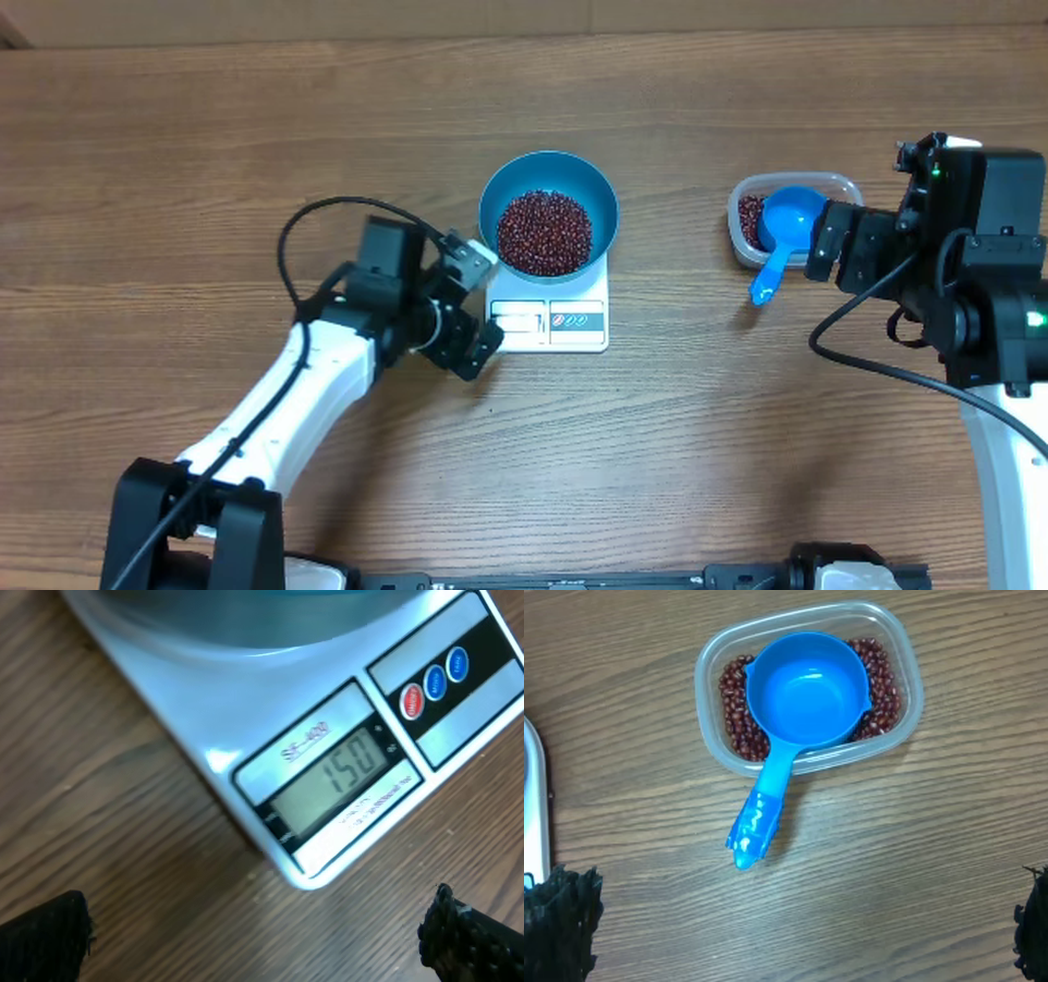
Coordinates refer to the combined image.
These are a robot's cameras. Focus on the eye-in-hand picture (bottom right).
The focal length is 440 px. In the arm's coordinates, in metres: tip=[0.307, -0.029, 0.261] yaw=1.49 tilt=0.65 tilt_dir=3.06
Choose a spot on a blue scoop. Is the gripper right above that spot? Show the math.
Blue scoop: at (808, 697)
Where the gripper would land: (817, 853)
Gap right in the image ≈ -0.008 m
Gap up in the image ≈ 0.125 m
Image right, in the arm's axes = (cos(yaw), sin(yaw)) = (cos(1.49), sin(1.49)) = (0.081, 0.997)
Image up, in the arm's axes = (-sin(yaw), cos(yaw)) = (-0.997, 0.081)
Move = gap right × image right + gap up × image up = -0.008 × (0.081, 0.997) + 0.125 × (-0.997, 0.081) = (-0.125, 0.002) m
Target = tip + move = (0.307, -0.029) + (-0.125, 0.002) = (0.182, -0.027) m
Length of the move = √((-0.125)² + 0.002²) = 0.125 m
Lined up (within 0.02 m)? 0.125 ≥ 0.02, so no
